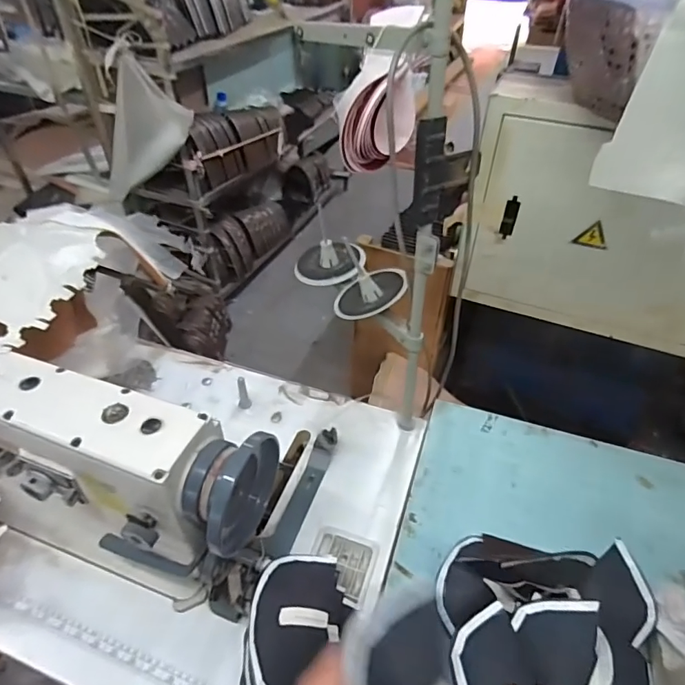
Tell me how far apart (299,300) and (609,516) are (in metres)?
1.507

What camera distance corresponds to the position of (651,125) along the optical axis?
0.487 m

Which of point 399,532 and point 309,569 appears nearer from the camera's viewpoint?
point 309,569

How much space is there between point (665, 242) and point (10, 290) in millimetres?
838

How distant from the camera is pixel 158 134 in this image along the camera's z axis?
147.1 centimetres

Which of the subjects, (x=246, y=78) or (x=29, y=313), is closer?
(x=29, y=313)

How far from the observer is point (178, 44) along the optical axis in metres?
1.473

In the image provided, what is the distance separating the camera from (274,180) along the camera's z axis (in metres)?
2.434

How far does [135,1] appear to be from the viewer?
1282 millimetres

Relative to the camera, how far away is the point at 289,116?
7.268 feet

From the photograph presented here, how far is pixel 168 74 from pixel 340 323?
1.044 m

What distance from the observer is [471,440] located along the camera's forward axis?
0.786 meters

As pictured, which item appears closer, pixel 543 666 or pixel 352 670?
pixel 352 670

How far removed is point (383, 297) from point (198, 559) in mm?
433

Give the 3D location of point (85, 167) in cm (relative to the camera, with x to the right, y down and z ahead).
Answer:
(-105.4, -71.8, 191.9)

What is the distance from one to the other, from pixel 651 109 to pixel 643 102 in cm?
1.1

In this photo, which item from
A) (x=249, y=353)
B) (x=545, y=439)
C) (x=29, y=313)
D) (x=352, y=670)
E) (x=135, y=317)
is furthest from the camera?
(x=249, y=353)

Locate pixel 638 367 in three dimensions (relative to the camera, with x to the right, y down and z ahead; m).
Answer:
(0.698, 0.059, 1.105)

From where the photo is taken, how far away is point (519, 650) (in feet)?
1.509

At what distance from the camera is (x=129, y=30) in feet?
4.403

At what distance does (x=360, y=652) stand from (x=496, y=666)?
0.167 metres

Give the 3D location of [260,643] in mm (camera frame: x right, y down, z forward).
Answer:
(-83, 308, 478)

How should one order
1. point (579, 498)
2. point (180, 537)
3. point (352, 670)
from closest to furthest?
point (352, 670)
point (180, 537)
point (579, 498)
